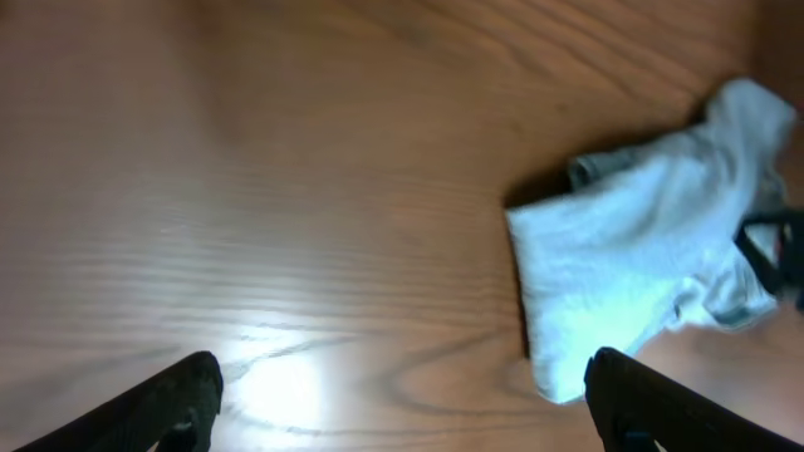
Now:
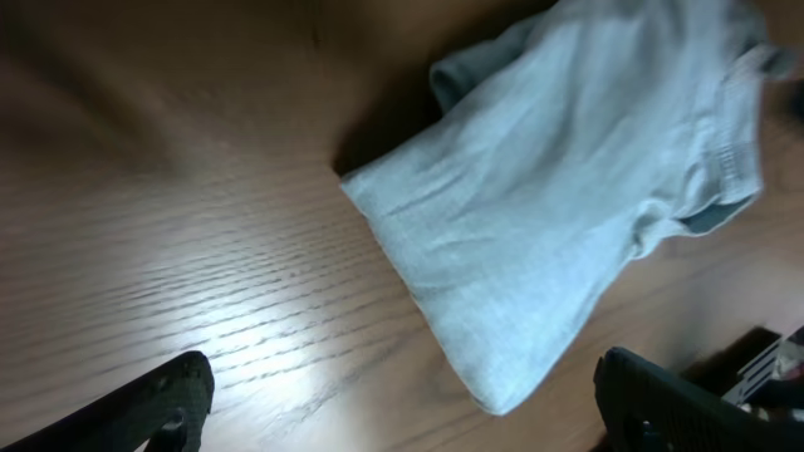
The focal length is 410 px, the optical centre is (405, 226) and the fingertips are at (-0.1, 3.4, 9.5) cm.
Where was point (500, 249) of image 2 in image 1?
[596, 277]
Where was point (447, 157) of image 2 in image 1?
[579, 212]
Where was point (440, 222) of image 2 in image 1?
[564, 250]
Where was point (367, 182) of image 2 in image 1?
[526, 214]
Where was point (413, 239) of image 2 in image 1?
[545, 256]
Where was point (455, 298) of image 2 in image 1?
[560, 301]
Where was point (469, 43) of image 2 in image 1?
[593, 151]
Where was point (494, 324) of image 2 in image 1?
[579, 328]
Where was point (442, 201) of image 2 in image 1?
[569, 238]
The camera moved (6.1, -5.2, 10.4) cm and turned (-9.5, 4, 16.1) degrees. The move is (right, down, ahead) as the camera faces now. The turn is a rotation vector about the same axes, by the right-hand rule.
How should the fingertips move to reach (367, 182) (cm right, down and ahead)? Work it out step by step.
Match in image 1: (526, 214)
Lens distortion: small
Corrected for the turn = (526, 214) rotated by (9.5, -4, -16.1) degrees = (481, 117)
Shift in x = 481 - 367 = 114 px
Pixels from centre = 481 - 405 = 76 px
Depth = (focal length * move right - pixels from centre * move ahead) / shift = (410 * 6.1 - 76 * 10.4) / 114 = (2501 - 790.4) / 114 = 1710.6 / 114 = 15.0 cm
Right of the camera = (x - centre x) * depth / focal length = (367 - 405) * 15.0 / 410 = -1.4 cm
Down from the camera = (y - centre y) * depth / focal length = (182 - 226) * 15.0 / 410 = -1.6 cm
Offset = (right, down, depth) - fingertips = (-1.4, -1.6, 15.0) - (-0.1, 3.4, 9.5) = (-1.3, -5.0, 5.5) cm
Would the fingertips close on that exact spot? no
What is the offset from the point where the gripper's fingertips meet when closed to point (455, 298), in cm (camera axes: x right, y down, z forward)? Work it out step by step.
Match in image 1: (560, 301)
Lens distortion: small
Corrected for the turn = (560, 301) rotated by (9.5, -4, -16.1) degrees = (532, 192)
Shift in y = 192 - 298 = -106 px
Pixels from centre = 192 - 226 = -34 px
Depth = (focal length * move down - pixels from centre * move ahead) / shift = (410 * (-5.2) - (-34) * 10.4) / (-106) = (-2132 - (-353.6)) / (-106) = -1778.4 / (-106) = 16.8 cm
Right of the camera = (x - centre x) * depth / focal length = (455 - 405) * 16.8 / 410 = 2.0 cm
Down from the camera = (y - centre y) * depth / focal length = (298 - 226) * 16.8 / 410 = 3.0 cm
Offset = (right, down, depth) - fingertips = (2.0, 3.0, 16.8) - (-0.1, 3.4, 9.5) = (2.1, -0.4, 7.3) cm
Would the fingertips close on that exact spot? no
